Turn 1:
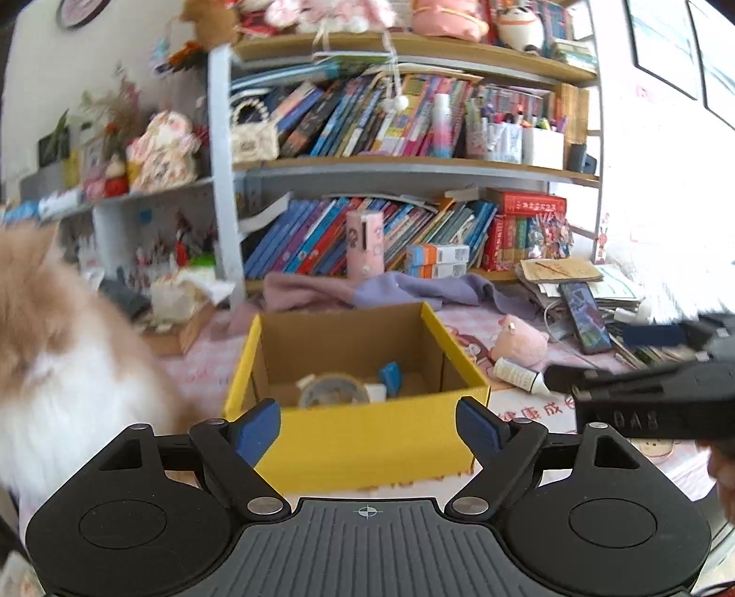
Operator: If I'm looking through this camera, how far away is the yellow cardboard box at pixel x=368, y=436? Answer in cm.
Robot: Roughly 29.1 cm.
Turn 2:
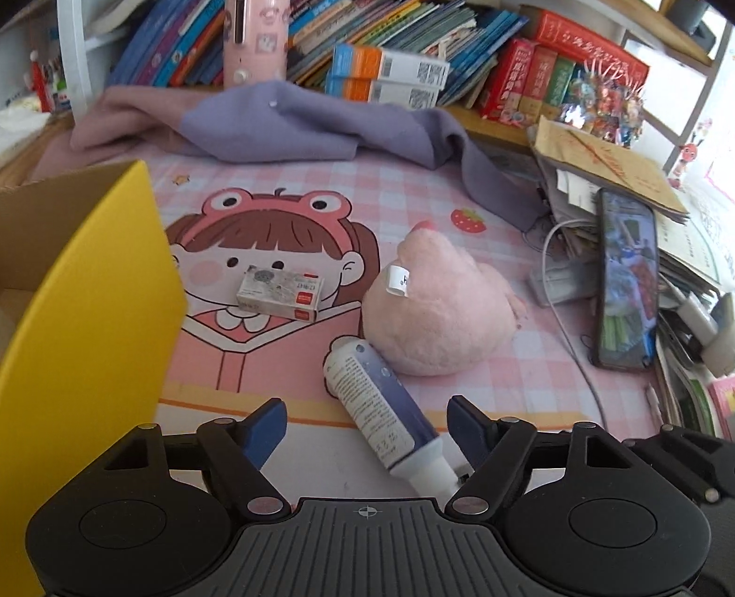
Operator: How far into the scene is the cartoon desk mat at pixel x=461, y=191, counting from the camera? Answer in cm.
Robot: The depth is 36.7 cm.
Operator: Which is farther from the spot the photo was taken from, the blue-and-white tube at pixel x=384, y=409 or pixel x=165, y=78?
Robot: The more distant is pixel x=165, y=78.
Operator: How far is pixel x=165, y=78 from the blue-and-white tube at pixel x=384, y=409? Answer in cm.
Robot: Approximately 57.4 cm.
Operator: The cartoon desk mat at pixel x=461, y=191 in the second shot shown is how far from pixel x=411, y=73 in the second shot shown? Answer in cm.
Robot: I'd say 17.0 cm.
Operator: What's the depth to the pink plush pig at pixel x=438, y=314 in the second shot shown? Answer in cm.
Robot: It's roughly 16.9 cm from the lens.
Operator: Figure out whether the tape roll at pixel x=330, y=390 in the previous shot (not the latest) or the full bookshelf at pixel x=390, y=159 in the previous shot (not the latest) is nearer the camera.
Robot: The tape roll, it seems.
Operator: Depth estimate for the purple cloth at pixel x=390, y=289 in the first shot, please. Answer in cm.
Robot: Close to 70.6 cm.
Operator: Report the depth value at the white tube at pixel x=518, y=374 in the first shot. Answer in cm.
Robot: 46.3 cm, roughly.
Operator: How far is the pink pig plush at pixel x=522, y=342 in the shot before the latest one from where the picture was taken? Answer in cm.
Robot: Close to 49.0 cm.
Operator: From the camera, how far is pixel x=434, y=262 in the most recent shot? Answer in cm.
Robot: It's roughly 17.3 cm from the lens.
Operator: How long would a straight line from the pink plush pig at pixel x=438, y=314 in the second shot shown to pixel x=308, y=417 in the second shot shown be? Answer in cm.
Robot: Roughly 9.3 cm.
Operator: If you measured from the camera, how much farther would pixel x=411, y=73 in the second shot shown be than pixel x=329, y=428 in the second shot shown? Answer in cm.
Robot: Pixel x=411, y=73 in the second shot shown is 18.2 cm farther back.
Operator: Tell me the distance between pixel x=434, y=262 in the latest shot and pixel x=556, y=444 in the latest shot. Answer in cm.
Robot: 11.2 cm or so.
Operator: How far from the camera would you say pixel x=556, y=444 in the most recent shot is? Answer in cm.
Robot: Somewhere near 7.8 cm.
